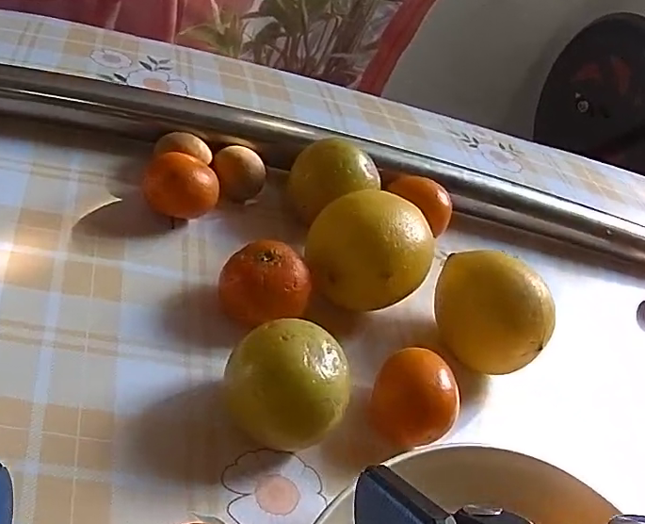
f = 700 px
Of pixel <332, 28> and pixel <418, 41>, the more distant from the viewpoint is pixel <418, 41>.
For pixel <110, 369> versus pixel <623, 159>, closer to the camera is pixel <110, 369>.
For pixel <470, 129> versus pixel <411, 336>, the deeper object is pixel <470, 129>.
The z-distance from the camera to pixel <346, 448> is 272 mm.
The straight-line distance between pixel <346, 448> and pixel <332, 28> is 815 mm.
